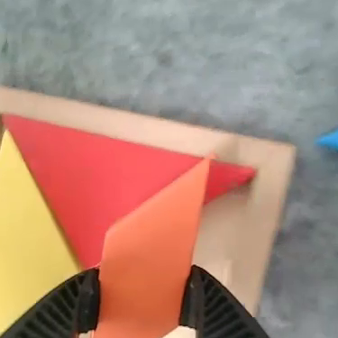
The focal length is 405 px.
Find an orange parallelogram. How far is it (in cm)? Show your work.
Location: (142, 270)
Endpoints: (99, 264), (186, 281)
Apparent span = sqrt((186 - 99)^2 + (281 - 264)^2) = 89 px
True span ≈ 2.5 cm
Distance = focal length * true span / apparent span = 405 * 2.5 / 89 = 11.4 cm
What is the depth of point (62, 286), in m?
0.11
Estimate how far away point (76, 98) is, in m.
0.16
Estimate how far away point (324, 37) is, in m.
0.13
